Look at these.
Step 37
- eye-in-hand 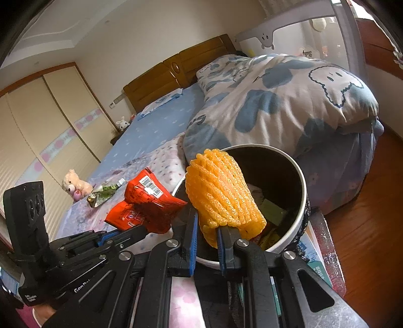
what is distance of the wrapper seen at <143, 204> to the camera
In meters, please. 0.152 m
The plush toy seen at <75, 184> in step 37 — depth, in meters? 0.604 m
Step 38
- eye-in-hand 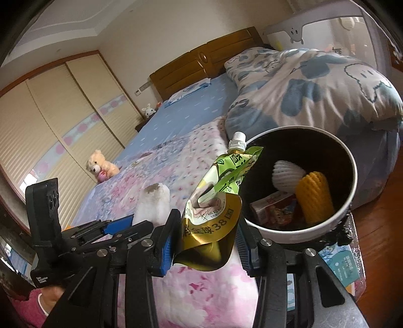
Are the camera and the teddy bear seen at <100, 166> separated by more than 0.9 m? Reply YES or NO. NO
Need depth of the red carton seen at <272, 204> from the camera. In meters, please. 0.256 m
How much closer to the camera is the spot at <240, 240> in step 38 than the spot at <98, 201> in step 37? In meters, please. 0.305 m
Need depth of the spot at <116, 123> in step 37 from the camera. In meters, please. 2.181 m
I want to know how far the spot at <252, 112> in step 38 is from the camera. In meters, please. 0.353 m
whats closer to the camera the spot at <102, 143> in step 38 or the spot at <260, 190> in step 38 The spot at <260, 190> in step 38
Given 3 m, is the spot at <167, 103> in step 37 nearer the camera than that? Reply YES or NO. YES
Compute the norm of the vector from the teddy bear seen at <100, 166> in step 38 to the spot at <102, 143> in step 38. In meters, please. 1.378 m
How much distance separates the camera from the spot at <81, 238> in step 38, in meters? 0.139 m
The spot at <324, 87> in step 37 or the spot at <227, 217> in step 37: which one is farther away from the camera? The spot at <324, 87> in step 37
